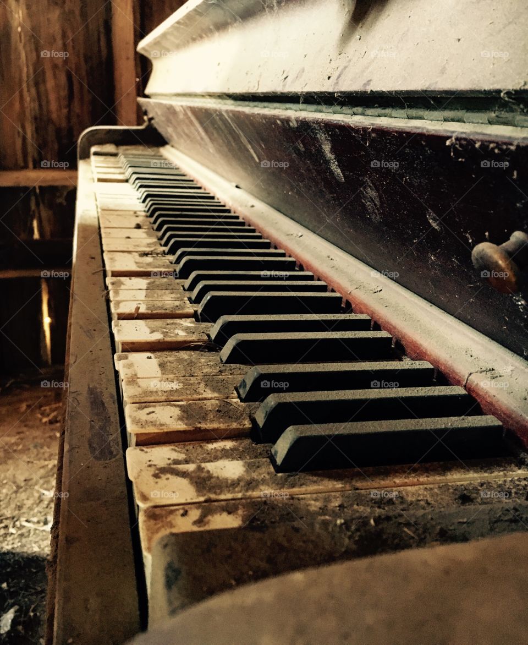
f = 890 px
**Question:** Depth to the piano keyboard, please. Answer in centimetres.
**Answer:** 86.4

